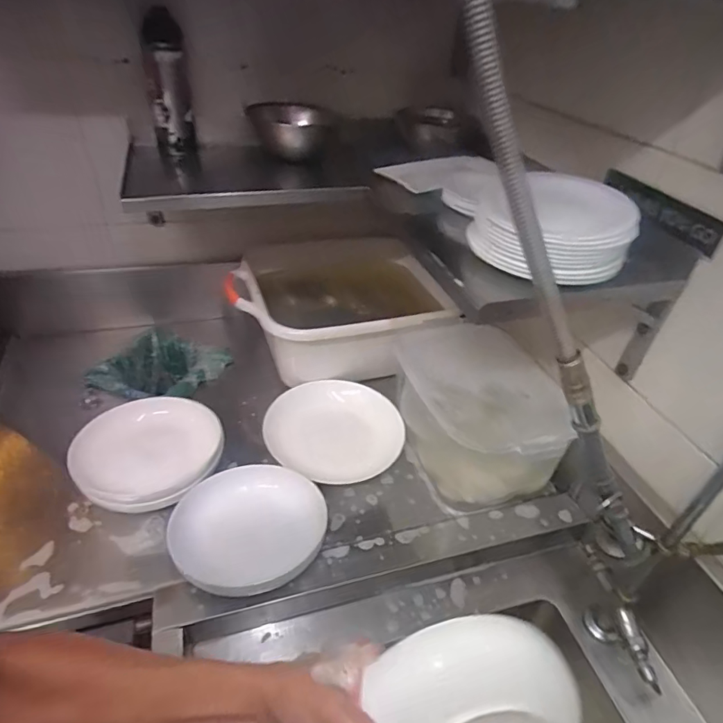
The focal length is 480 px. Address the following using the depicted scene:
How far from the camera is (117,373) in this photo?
3.158ft

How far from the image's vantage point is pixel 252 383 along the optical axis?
97.4cm

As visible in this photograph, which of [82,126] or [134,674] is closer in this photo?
[134,674]

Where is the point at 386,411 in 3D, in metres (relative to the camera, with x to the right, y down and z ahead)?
(0.046, 0.092, 0.898)

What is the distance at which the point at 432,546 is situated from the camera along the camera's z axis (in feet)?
2.36

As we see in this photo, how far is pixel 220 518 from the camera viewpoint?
0.77 m

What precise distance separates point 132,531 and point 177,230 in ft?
1.92

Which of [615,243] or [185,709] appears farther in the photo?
[615,243]

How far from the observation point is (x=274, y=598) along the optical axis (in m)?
0.64

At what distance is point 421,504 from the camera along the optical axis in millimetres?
795

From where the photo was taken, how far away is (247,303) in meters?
0.86

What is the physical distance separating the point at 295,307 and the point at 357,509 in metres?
0.42

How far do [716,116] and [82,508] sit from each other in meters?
0.96

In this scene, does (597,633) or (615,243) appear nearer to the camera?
(615,243)

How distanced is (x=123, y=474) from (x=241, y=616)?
271 mm

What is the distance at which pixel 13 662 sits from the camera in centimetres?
35.3

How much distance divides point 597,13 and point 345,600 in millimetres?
820

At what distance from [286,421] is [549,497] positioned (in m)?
0.47

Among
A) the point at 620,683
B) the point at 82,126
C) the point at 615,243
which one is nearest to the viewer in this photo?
the point at 615,243

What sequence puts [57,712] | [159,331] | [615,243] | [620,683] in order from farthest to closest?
1. [159,331]
2. [620,683]
3. [615,243]
4. [57,712]

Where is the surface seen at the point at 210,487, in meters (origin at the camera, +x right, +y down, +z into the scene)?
(-0.239, 0.200, 0.765)

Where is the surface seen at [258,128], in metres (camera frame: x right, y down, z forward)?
(-0.195, -0.443, 0.914)

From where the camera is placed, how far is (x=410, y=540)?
2.385 ft
